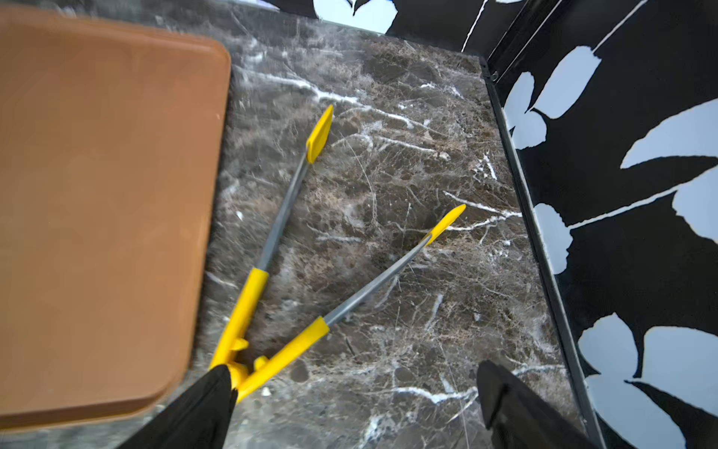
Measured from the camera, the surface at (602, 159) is 33 cm away.
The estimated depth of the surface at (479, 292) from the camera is 29 cm.
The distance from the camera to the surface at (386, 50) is 40 cm.
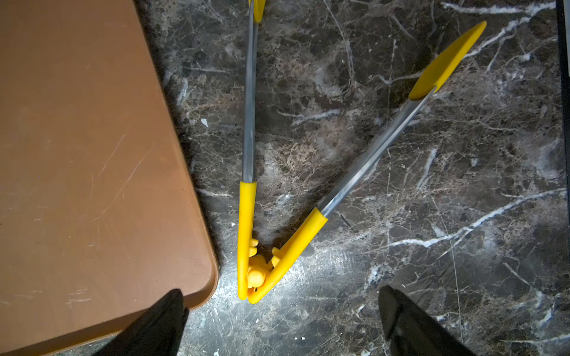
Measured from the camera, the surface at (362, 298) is 22 cm away.
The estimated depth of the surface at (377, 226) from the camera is 21 cm.
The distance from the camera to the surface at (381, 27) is 19 cm.
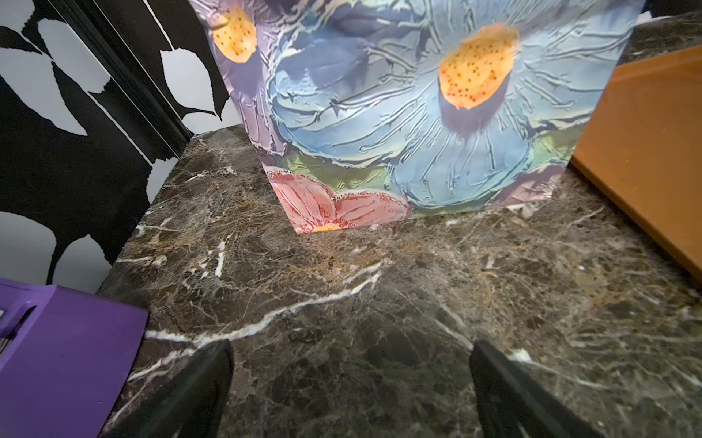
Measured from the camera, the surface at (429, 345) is 15 cm away.
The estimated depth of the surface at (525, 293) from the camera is 16 cm.
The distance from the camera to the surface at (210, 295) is 21 cm.
